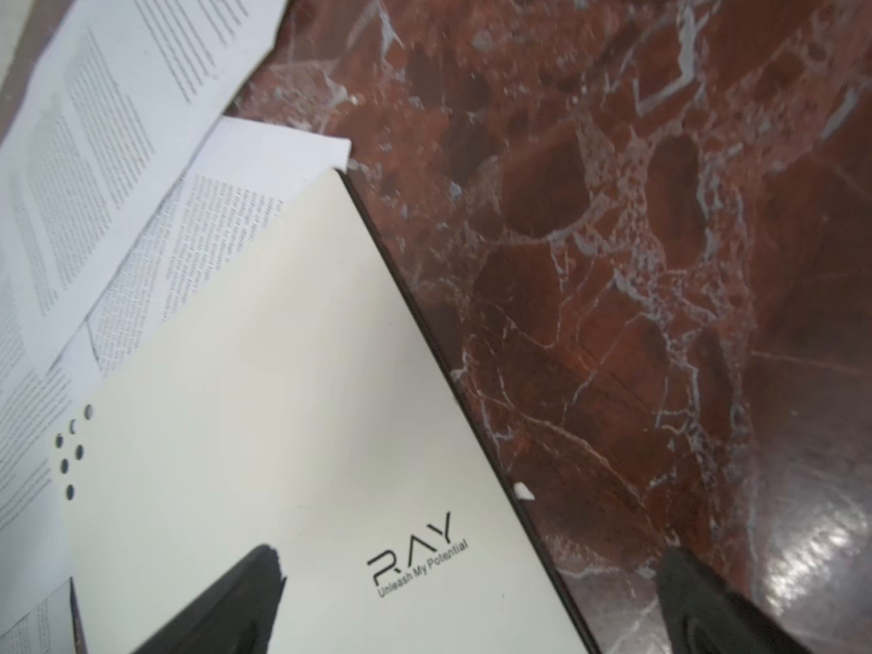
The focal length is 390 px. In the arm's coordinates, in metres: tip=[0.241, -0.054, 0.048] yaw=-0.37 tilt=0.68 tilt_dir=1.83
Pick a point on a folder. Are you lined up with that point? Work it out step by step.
Folder: at (287, 473)
Spot straight below the gripper: (514, 507)
Error right in the picture ≈ -0.107 m
Error up in the picture ≈ 0.000 m
Picture right, in the arm's axes = (cos(yaw), sin(yaw)) = (cos(-0.37), sin(-0.37)) = (0.932, -0.362)
Picture up, in the arm's axes = (-sin(yaw), cos(yaw)) = (0.362, 0.932)
Move = error right * picture right + error up * picture up = -0.107 * (0.932, -0.362) + 0.000 * (0.362, 0.932) = (-0.100, 0.039) m
New position = tip + move = (0.241, -0.054) + (-0.100, 0.039) = (0.141, -0.015) m
Distance to move = sqrt((-0.100)^2 + 0.039^2) = 0.107 m
Lined up (within 0.02 m)? 0.107 >= 0.02, so no
